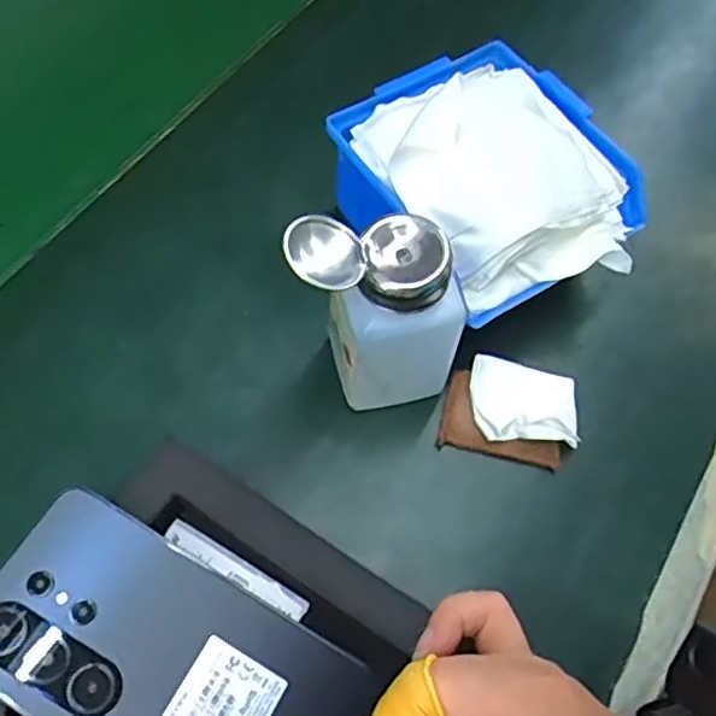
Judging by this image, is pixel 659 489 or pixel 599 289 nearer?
pixel 659 489

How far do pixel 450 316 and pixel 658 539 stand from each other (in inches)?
5.94

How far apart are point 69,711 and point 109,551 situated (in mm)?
58

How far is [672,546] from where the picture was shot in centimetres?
33.2

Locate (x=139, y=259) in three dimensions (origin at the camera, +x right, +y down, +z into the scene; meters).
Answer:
(-0.125, -0.056, 0.398)

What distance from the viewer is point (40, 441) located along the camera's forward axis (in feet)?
1.142

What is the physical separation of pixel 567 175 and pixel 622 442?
0.461 feet

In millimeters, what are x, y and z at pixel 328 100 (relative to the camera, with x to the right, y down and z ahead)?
(-19, -170, 460)

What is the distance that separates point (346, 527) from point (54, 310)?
7.83 inches

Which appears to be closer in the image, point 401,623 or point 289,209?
point 401,623

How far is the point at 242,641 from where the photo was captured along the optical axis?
0.277 metres

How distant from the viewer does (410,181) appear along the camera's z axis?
348 mm

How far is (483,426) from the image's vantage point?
35.2 cm

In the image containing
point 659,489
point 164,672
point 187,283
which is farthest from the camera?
point 187,283

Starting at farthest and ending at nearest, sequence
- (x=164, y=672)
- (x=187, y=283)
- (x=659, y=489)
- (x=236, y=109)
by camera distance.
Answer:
(x=236, y=109) > (x=187, y=283) > (x=659, y=489) > (x=164, y=672)

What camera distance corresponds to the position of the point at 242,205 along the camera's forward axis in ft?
1.381

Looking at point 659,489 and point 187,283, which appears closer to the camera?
point 659,489

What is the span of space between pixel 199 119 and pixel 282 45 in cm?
9.0

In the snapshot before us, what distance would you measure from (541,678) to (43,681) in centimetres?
18.0

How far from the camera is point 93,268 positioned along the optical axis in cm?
39.3

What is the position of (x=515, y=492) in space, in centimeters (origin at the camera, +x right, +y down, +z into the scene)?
(7.7, 6.6, 34.4)

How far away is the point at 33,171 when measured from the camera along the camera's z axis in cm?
43.7

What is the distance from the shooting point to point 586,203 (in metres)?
0.360
